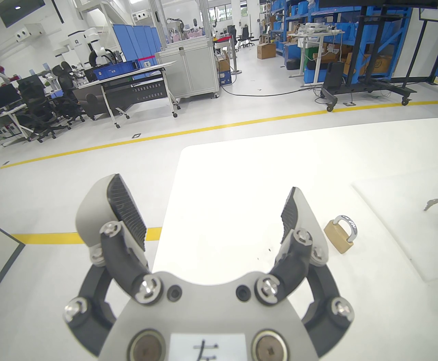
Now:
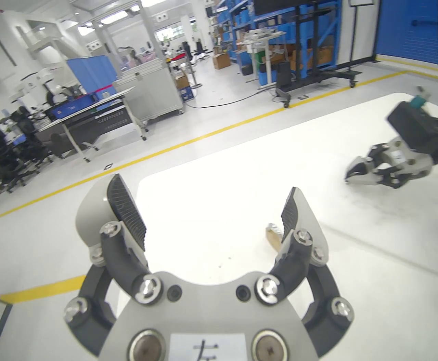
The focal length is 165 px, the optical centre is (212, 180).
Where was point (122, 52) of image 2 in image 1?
[170, 23]
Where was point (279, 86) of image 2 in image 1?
[326, 87]
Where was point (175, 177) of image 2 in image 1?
[220, 151]
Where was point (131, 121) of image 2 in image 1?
[166, 95]
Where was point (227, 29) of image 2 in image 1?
[280, 18]
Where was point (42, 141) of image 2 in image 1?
[78, 99]
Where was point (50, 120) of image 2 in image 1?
[89, 81]
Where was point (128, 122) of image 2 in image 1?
[163, 96]
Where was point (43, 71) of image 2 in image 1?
[90, 31]
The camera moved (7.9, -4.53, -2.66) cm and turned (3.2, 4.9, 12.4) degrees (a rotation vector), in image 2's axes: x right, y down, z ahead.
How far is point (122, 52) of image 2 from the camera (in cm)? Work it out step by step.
Match in image 1: (170, 23)
Lens distortion: too large to triangulate
Depth ≈ 248.0 cm
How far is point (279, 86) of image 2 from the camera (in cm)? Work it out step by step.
Match in image 1: (326, 87)
Lens distortion: too large to triangulate
Depth ≈ 216.1 cm
